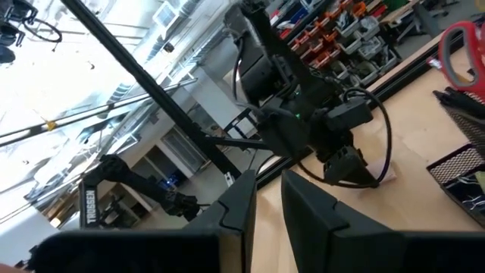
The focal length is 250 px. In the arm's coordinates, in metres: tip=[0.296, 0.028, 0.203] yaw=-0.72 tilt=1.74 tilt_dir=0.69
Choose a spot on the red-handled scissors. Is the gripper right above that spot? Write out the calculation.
Red-handled scissors: pixel (472, 48)
Where the gripper would land: below the picture
Error right in the picture ~ 0.218 m
Error up in the picture ~ 0.142 m
Picture right, in the arm's axes = (cos(yaw), sin(yaw)) = (cos(-0.72), sin(-0.72)) = (0.752, -0.659)
Picture up, in the arm's axes = (-sin(yaw), cos(yaw)) = (0.659, 0.752)
Move = error right * picture right + error up * picture up = 0.218 * (0.752, -0.659) + 0.142 * (0.659, 0.752) = (0.258, -0.037) m
Goal = tip + move = (0.296, 0.028) + (0.258, -0.037) = (0.554, -0.009) m
Length of the move = sqrt(0.258**2 + (-0.037)**2) = 0.261 m
Lined up (within 0.02 m)? 0.261 >= 0.02, so no
